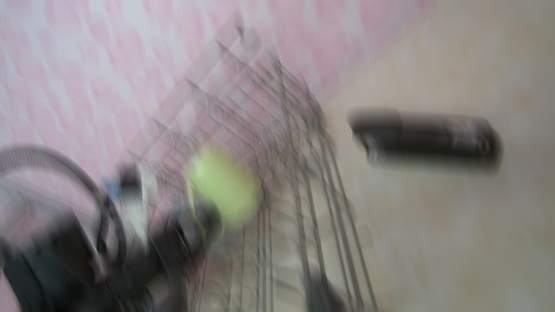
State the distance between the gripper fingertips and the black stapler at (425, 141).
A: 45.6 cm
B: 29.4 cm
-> B
